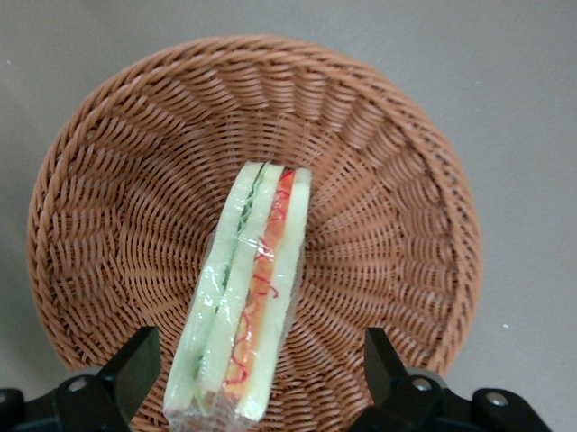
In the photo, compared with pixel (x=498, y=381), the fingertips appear higher.
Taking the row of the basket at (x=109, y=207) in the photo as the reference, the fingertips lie below it.
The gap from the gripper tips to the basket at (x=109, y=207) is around 17 cm.
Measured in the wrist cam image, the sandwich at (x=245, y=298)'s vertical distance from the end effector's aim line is 1 cm up.
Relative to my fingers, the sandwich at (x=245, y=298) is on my left.
